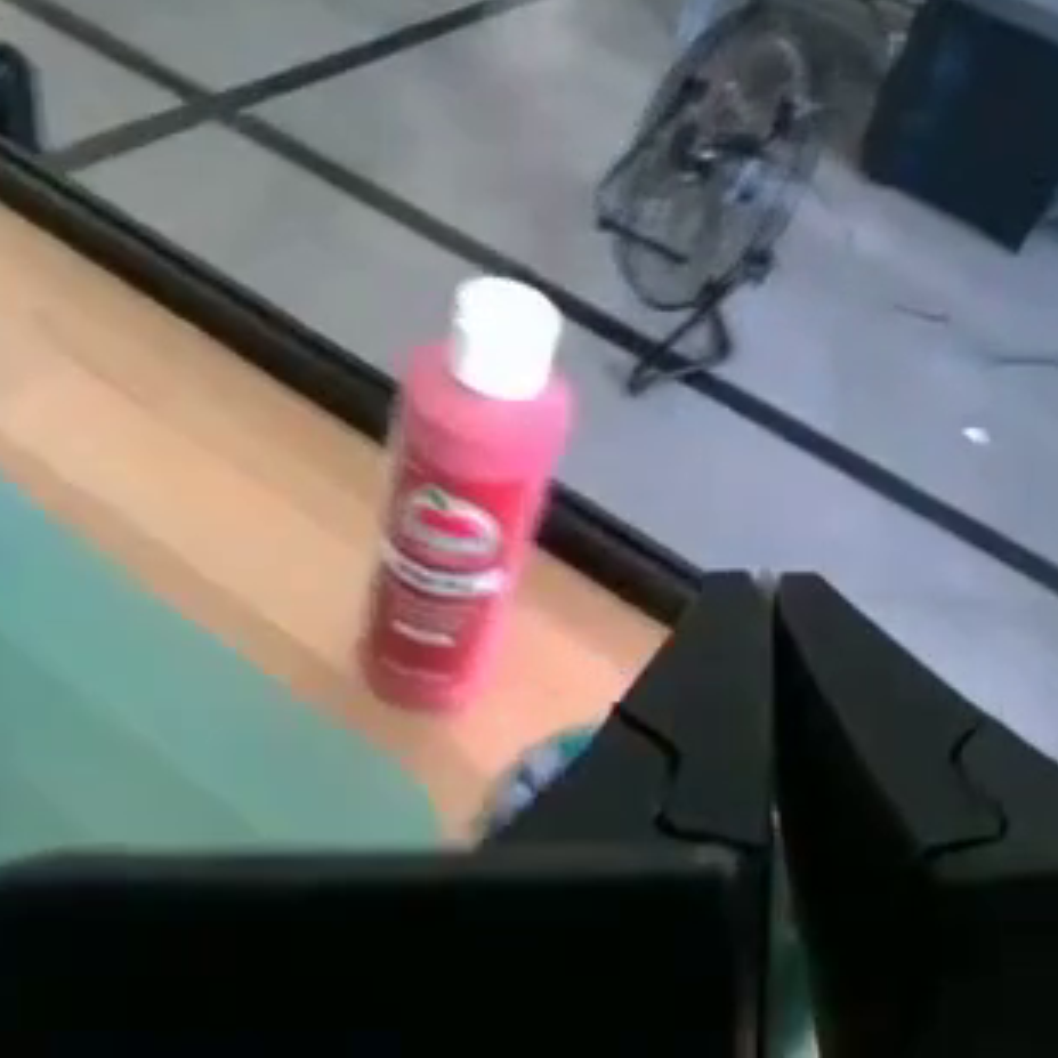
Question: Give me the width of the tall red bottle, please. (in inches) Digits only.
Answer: 2

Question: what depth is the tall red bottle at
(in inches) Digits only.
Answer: 12

